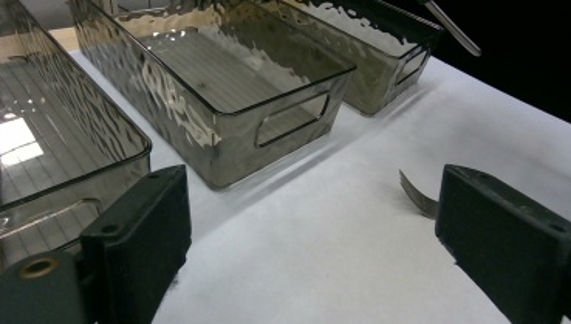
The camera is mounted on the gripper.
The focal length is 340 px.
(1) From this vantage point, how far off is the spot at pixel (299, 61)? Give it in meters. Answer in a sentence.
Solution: Looking through the camera, the spot at pixel (299, 61) is about 0.350 m away.
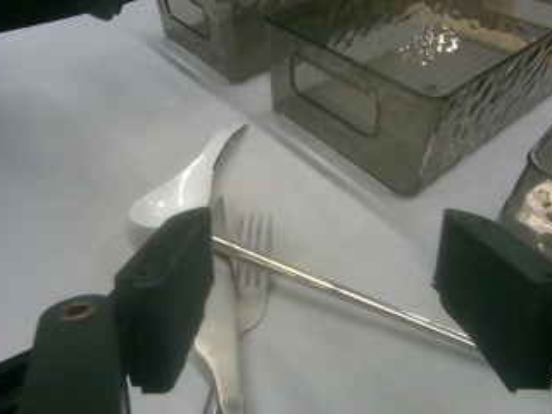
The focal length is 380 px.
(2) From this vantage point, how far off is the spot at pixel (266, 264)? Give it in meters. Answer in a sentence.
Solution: Looking through the camera, the spot at pixel (266, 264) is about 0.209 m away.
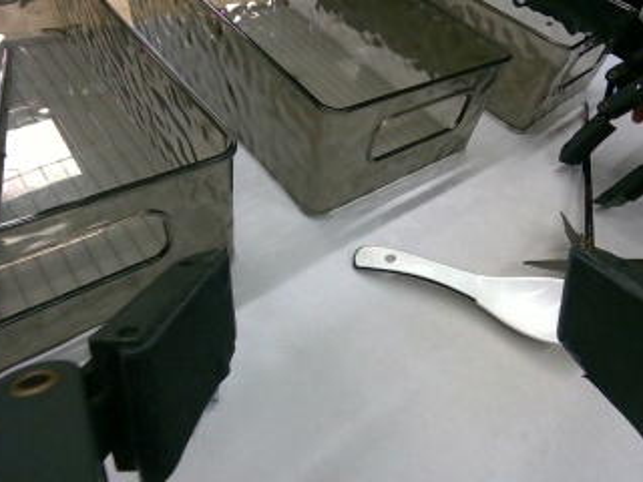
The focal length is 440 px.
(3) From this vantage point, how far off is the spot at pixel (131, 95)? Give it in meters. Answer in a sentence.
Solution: Looking through the camera, the spot at pixel (131, 95) is about 0.267 m away.
